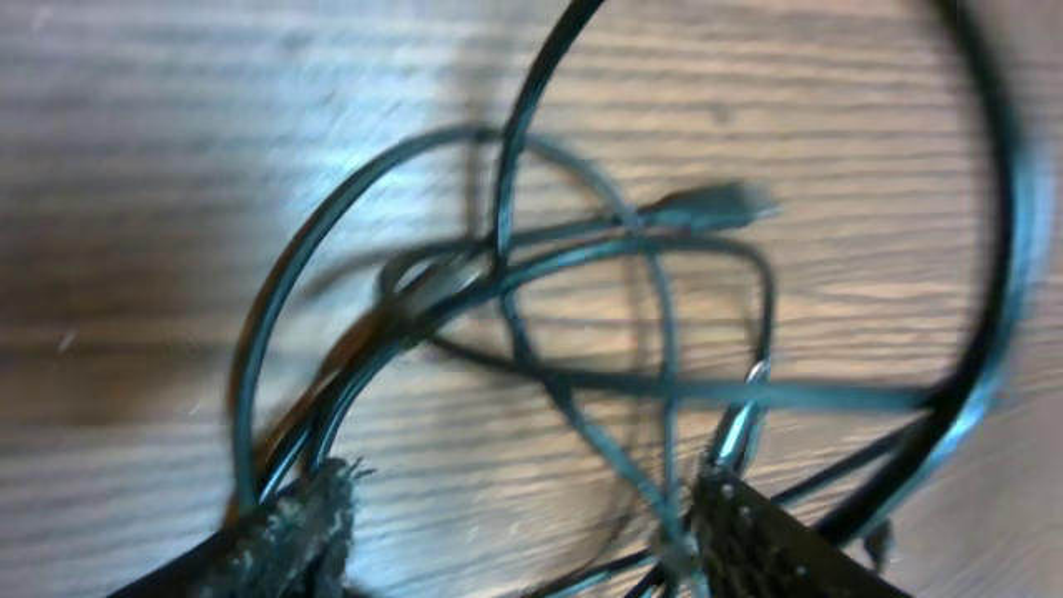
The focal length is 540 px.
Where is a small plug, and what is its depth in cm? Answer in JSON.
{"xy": [724, 206], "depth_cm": 18.4}
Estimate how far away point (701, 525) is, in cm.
9.5
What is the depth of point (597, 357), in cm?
16.5
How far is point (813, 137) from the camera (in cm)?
20.3
